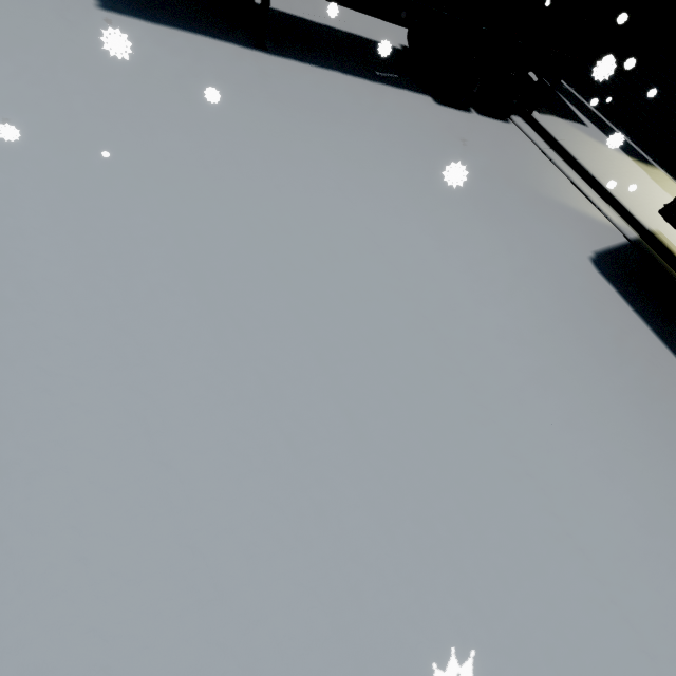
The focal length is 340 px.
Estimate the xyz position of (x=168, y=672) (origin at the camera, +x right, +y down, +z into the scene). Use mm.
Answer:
(-1075, 2119, 2143)

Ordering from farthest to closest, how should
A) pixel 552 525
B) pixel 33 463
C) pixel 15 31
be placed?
pixel 15 31, pixel 552 525, pixel 33 463

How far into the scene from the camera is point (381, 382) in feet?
12.1

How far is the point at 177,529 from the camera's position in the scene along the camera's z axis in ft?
8.23

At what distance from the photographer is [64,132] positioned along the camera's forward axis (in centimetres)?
399

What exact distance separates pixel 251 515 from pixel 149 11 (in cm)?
820

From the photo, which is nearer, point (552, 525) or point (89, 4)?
point (552, 525)

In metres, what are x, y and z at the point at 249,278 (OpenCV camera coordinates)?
(-0.99, -0.67, 3.81)

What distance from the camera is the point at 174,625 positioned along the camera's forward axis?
2256 millimetres

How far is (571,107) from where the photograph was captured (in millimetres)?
10180

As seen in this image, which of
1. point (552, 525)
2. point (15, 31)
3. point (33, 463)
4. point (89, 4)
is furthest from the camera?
point (89, 4)

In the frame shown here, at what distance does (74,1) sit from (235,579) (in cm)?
835

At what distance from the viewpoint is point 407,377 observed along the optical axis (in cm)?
381

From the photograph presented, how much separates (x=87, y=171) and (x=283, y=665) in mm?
5031

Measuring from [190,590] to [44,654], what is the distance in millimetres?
808

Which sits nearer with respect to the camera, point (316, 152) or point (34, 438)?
point (34, 438)

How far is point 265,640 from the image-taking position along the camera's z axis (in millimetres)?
2359

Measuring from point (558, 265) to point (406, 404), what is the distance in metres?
4.45

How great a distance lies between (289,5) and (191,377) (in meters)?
9.48

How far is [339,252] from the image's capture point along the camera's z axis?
174 inches

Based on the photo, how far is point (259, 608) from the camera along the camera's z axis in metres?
2.43

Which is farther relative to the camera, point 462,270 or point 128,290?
point 462,270

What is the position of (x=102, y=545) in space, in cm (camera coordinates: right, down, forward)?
(-162, 143, 233)
